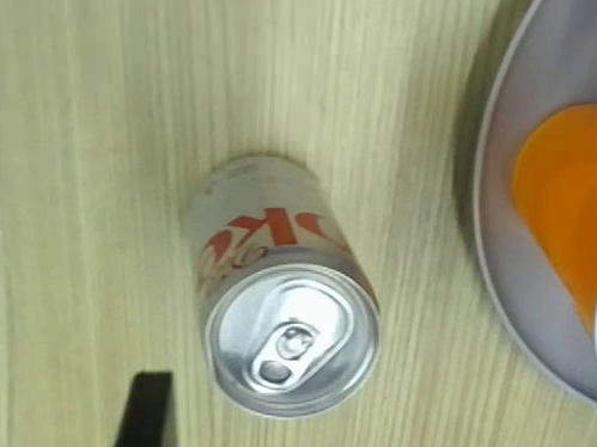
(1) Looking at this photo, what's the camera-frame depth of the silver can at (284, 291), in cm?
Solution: 25.8
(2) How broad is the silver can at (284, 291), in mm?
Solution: 49
